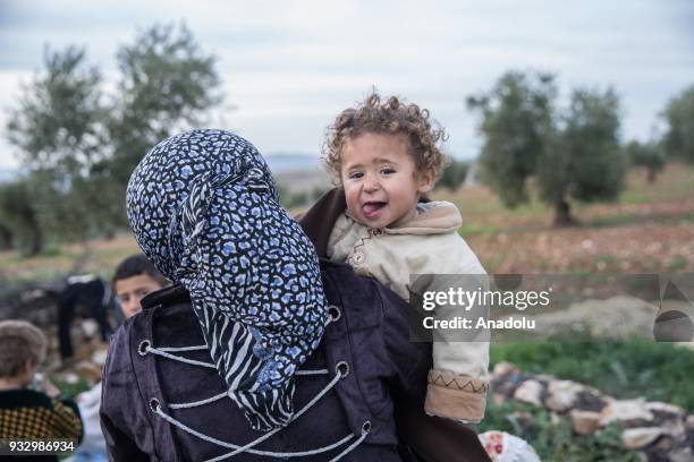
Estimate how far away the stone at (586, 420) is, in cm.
467.6
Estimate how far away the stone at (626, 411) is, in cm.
470.3
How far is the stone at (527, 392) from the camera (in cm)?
528.1
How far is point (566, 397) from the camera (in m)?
5.137
